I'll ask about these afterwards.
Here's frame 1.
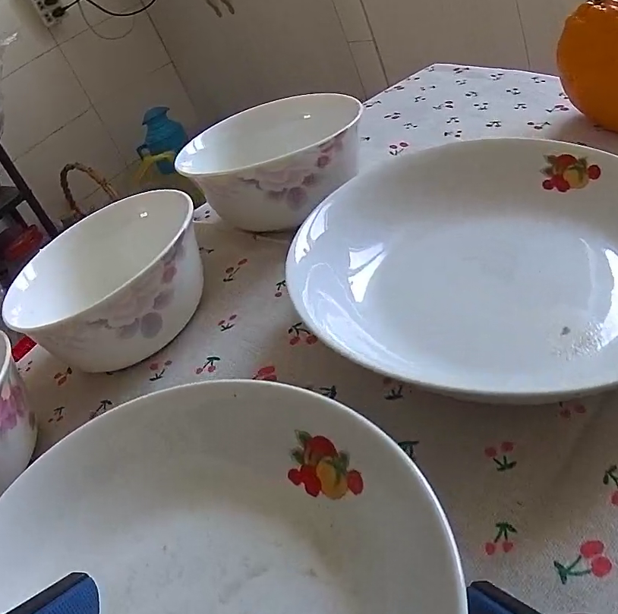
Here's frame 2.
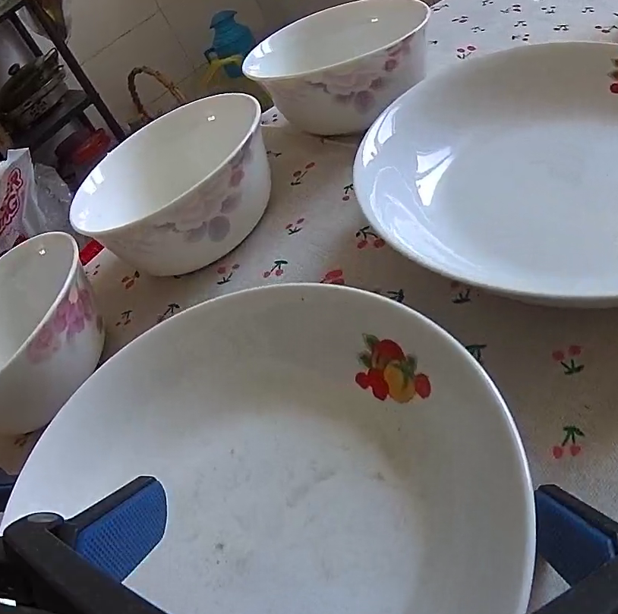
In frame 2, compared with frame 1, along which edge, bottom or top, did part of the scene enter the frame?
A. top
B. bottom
B
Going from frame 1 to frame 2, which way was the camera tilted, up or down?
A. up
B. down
B
